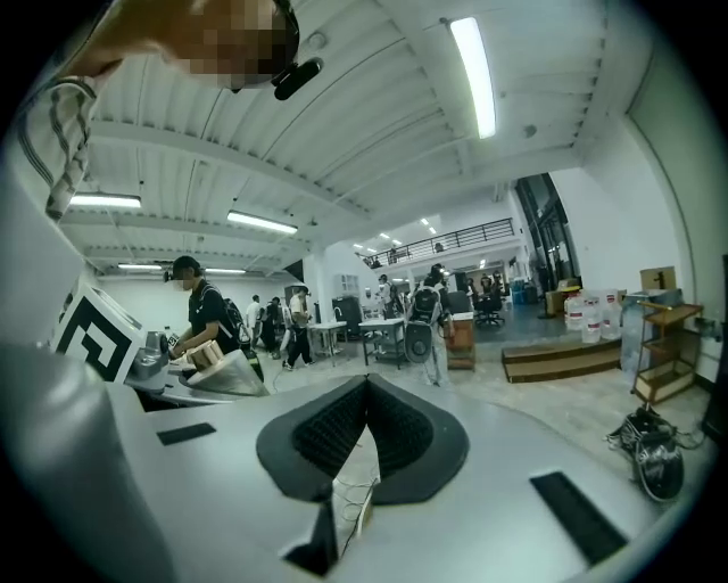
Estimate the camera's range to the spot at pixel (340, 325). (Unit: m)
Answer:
Close to 3.227 metres.
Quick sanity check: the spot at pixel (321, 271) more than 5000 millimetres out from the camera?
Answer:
No
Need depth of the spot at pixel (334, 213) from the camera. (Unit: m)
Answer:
It's roughly 3.010 metres from the lens.
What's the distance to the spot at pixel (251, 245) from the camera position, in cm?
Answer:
Roughly 359.8 centimetres from the viewpoint.
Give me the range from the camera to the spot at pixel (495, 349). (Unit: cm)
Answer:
Roughly 204.6 centimetres from the viewpoint.
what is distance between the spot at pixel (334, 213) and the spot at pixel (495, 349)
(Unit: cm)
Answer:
Looks like 344.9 centimetres.
